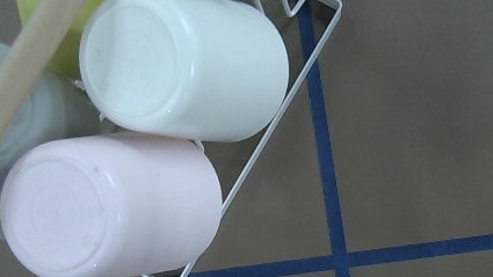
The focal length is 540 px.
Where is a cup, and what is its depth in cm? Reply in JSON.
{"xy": [185, 65], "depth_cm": 21.2}
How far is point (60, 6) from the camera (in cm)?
20.6
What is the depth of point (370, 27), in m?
0.373
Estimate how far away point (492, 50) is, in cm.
36.7
